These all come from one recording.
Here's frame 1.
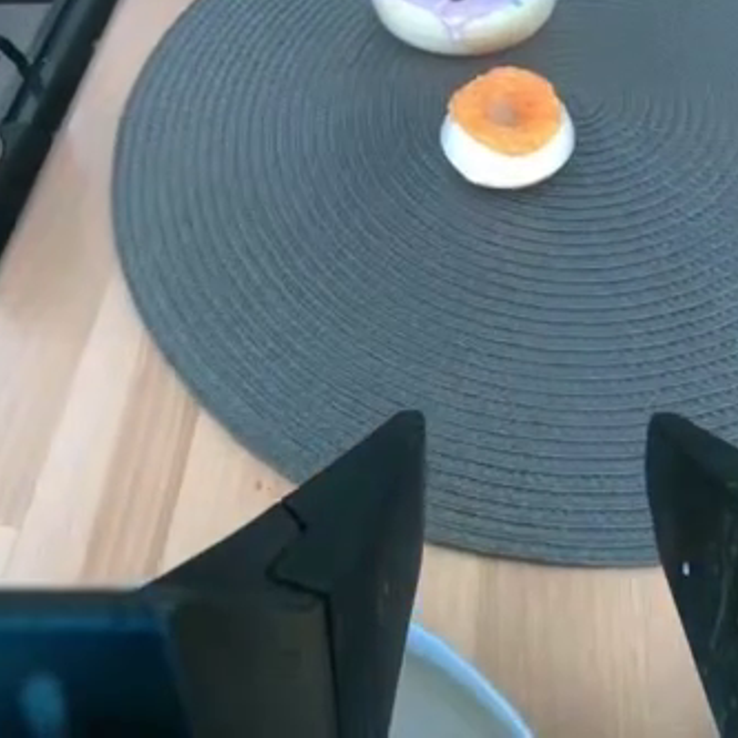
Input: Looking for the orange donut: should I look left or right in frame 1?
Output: right
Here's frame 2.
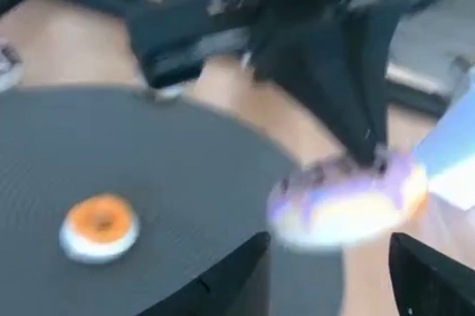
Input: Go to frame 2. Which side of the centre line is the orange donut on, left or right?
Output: left
